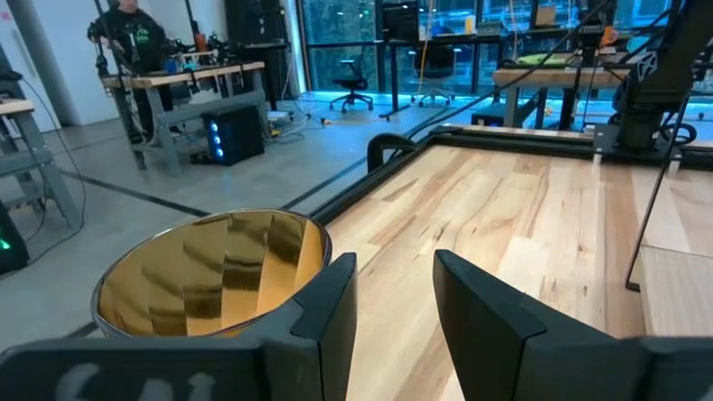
how far the spot at <175, 302> from the spot at <262, 201>
(1) 2.55m
(2) 3.59m
(3) 5.06m
(1) 2.55m
Identify whichever of the spot at <521, 238> and the spot at <383, 131> lies farther from the camera.
(1) the spot at <383, 131>
(2) the spot at <521, 238>
(1) the spot at <383, 131>
Estimate the distance between the camera and the spot at <175, 302>.
(1) 0.34m
(2) 0.17m
(3) 0.08m
(4) 0.04m
(2) 0.17m
Report the depth value at the spot at <684, 323>.
(1) 0.06m
(2) 0.24m
(3) 0.12m
(2) 0.24m
From where this photo was taken, how far away is the spot at <240, 85>?
(1) 3.59m
(2) 2.03m
(3) 0.65m
(4) 1.15m
(1) 3.59m
Less than 1m from the camera: is that where the spot at <262, 201> is?
(1) Yes
(2) No
(2) No
